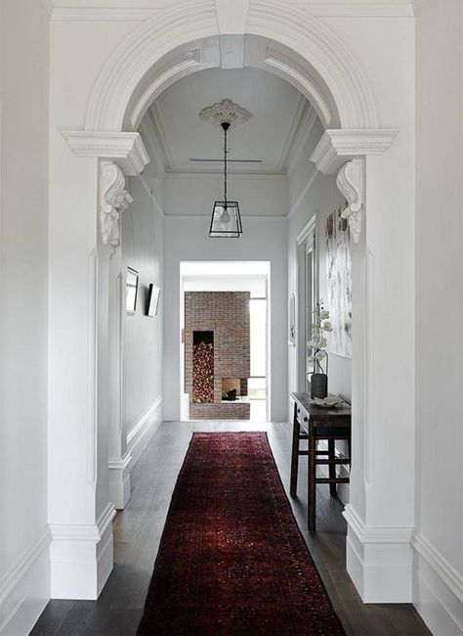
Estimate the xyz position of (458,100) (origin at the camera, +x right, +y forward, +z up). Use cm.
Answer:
(88, 219, 84)

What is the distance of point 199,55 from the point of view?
292 cm

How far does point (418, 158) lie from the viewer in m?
2.62

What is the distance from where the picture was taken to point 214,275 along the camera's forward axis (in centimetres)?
1305

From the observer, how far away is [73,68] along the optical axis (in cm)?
266

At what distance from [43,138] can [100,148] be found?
0.25 m

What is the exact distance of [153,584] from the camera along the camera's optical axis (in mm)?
2762

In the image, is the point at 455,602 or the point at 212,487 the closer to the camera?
the point at 455,602

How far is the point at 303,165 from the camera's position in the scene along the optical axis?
21.2ft

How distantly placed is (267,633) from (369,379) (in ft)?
3.81

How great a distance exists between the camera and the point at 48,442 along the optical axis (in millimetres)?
2619

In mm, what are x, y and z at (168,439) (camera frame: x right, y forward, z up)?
(-719, 6473, -1387)

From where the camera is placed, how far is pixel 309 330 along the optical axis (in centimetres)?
656

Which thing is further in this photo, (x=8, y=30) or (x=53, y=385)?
(x=53, y=385)

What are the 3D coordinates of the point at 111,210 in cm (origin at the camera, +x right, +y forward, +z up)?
(-57, 269, 51)

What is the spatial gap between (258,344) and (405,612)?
440 inches

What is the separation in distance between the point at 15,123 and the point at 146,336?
4.00 metres

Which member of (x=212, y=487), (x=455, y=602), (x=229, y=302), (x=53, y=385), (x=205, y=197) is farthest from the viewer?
(x=229, y=302)

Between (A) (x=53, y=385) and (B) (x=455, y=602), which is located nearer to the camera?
(B) (x=455, y=602)

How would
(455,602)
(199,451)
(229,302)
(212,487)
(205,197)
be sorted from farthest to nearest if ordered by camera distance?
1. (229,302)
2. (205,197)
3. (199,451)
4. (212,487)
5. (455,602)

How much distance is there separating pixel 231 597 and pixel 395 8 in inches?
113

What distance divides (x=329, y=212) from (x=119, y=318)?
203cm

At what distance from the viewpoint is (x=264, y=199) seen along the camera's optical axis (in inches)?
314
